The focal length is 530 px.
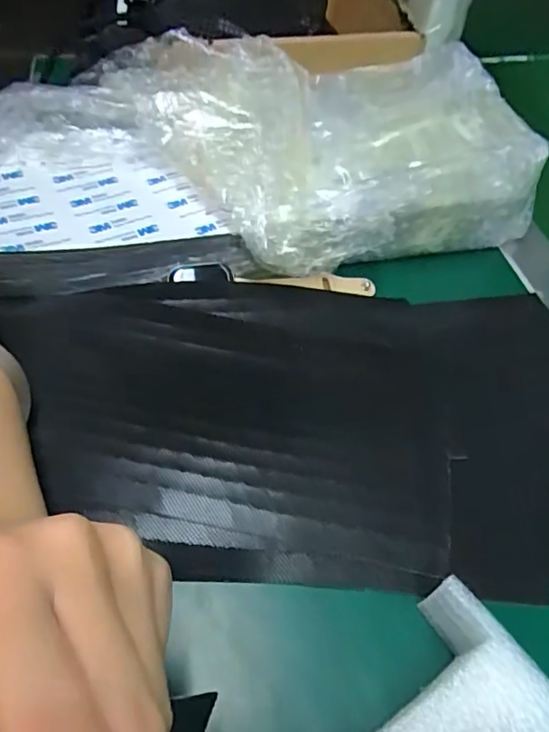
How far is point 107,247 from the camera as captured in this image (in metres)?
0.303

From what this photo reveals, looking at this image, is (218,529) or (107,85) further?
(107,85)

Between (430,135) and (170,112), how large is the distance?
167 millimetres

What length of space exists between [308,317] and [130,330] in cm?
10.3

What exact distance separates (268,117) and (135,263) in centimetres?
12.1

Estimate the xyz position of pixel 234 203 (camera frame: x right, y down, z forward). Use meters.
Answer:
(-0.024, -0.093, 0.309)

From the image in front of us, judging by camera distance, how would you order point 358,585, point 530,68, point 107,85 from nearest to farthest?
1. point 358,585
2. point 107,85
3. point 530,68

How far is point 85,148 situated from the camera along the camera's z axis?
347 mm

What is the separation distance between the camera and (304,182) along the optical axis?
0.336 meters

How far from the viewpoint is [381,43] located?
0.393 m

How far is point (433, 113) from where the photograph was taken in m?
0.365

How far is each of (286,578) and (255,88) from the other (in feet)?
0.941

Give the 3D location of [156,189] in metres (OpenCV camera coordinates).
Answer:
(-0.075, -0.111, 0.336)

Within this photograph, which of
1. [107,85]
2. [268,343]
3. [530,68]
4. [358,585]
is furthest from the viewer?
[530,68]

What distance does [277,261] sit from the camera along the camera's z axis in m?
0.301

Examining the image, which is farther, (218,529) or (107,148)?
(107,148)

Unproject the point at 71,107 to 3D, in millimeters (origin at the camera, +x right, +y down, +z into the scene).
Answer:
(-134, -170, 349)

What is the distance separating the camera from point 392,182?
1.037 ft

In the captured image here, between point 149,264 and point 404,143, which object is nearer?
point 149,264

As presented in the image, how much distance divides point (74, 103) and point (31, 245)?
117 millimetres

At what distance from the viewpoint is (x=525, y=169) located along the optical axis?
1.096 ft

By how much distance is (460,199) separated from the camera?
340 millimetres

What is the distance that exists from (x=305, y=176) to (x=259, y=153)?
3.5cm
